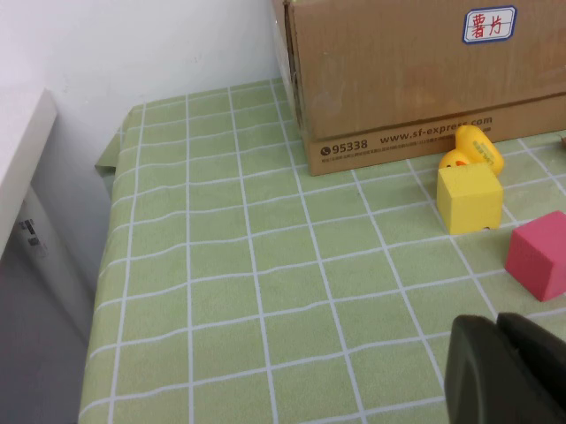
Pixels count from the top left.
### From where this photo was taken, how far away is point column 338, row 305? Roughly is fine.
15 in

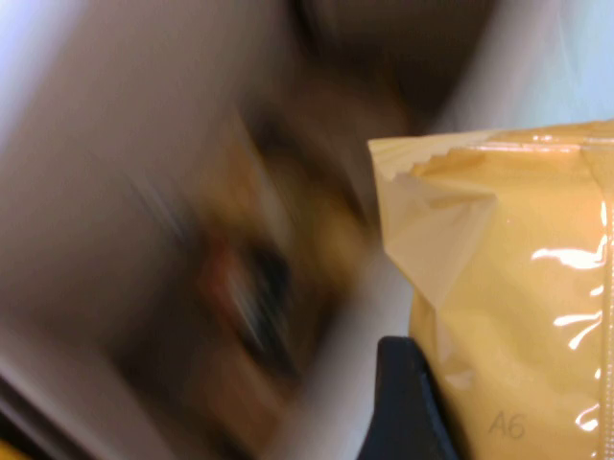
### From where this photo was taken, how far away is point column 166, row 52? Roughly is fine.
14 in

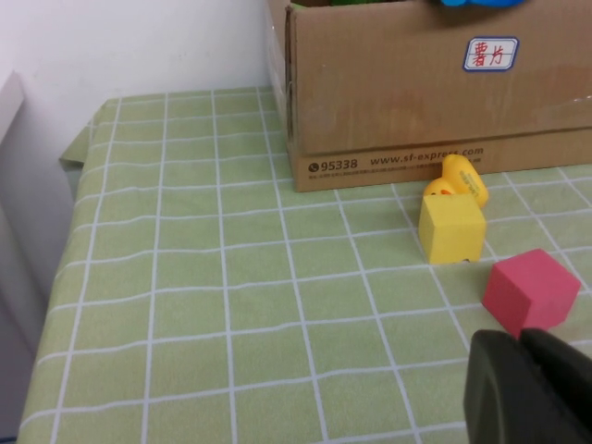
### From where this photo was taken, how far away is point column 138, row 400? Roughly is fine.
13 in

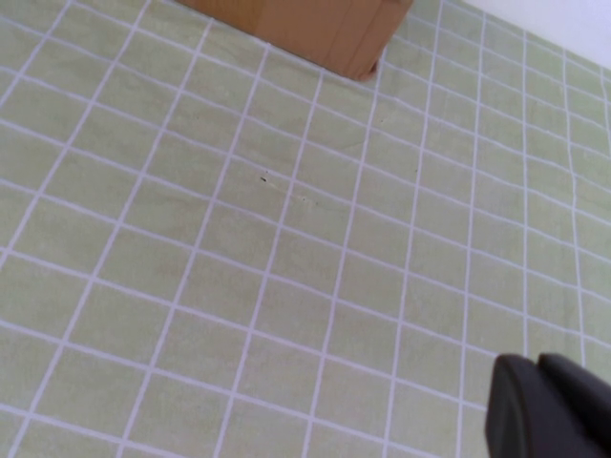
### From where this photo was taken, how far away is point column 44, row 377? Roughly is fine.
12 in

